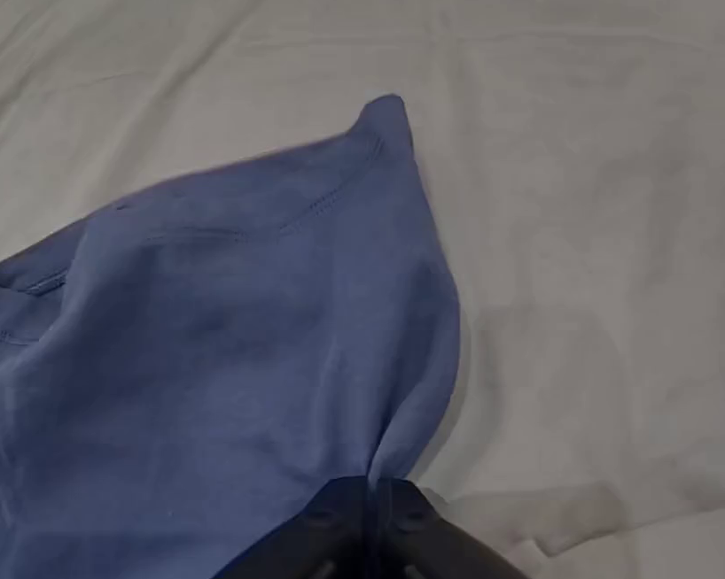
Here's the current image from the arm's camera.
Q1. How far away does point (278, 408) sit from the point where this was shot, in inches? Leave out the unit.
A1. 6.8

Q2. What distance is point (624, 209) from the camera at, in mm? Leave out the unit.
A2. 150

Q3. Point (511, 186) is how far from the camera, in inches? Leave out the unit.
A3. 6.2

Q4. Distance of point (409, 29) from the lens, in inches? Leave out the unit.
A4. 7.9

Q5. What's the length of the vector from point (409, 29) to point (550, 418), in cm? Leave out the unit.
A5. 16.9

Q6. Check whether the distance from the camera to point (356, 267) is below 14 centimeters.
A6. Nope

